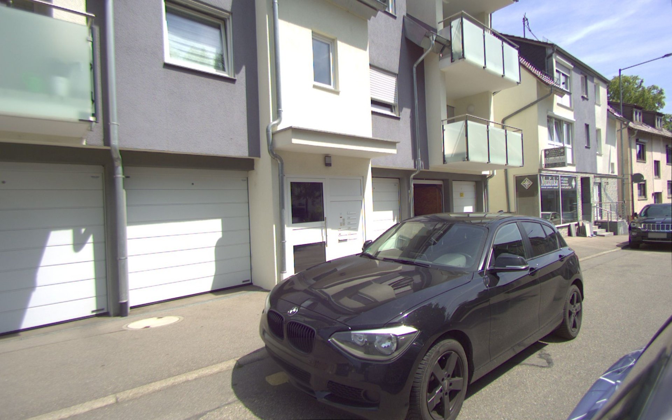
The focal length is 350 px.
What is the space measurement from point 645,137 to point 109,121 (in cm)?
3308

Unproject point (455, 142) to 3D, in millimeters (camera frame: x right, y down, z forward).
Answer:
(3566, -1761, 9960)

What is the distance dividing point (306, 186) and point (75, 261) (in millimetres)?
5705

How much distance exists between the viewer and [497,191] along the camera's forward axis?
46.9 ft

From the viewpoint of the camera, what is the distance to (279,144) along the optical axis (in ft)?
20.6

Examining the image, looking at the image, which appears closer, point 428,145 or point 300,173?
point 300,173

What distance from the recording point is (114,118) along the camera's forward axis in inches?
194

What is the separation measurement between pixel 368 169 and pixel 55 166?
5.88m

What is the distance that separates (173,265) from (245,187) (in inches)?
78.0

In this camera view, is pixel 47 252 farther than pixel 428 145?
No

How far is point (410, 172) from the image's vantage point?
10.4m

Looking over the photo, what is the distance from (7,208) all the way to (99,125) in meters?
1.59

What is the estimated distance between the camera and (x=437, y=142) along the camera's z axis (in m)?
10.4

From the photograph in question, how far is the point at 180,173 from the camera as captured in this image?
20.5ft

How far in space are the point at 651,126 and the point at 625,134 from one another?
4.64 m

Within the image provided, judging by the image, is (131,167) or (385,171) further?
(385,171)

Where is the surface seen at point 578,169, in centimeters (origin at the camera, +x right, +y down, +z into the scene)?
(1227, -173, 1726)

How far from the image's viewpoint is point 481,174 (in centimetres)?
1346

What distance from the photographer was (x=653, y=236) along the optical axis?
1297 centimetres

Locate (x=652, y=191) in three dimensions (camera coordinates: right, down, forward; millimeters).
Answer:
(24063, -1071, 26045)

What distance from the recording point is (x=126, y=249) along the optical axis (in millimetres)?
5425

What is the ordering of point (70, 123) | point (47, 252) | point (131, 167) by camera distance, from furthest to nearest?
point (131, 167)
point (47, 252)
point (70, 123)

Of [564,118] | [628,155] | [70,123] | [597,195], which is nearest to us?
[70,123]
